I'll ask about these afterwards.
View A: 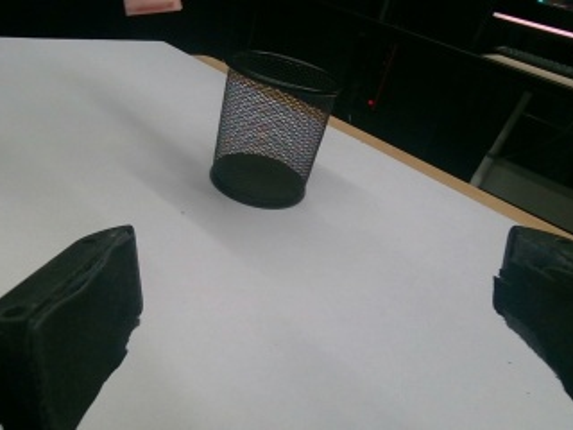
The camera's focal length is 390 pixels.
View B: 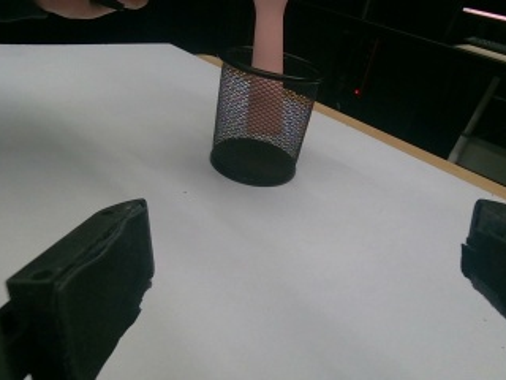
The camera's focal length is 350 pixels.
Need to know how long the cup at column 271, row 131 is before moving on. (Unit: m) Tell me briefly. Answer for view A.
Looks like 0.127 metres.
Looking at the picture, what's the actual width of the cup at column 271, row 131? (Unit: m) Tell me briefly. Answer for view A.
roughly 0.076 metres
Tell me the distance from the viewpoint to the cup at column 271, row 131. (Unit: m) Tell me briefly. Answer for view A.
That's 0.273 metres.
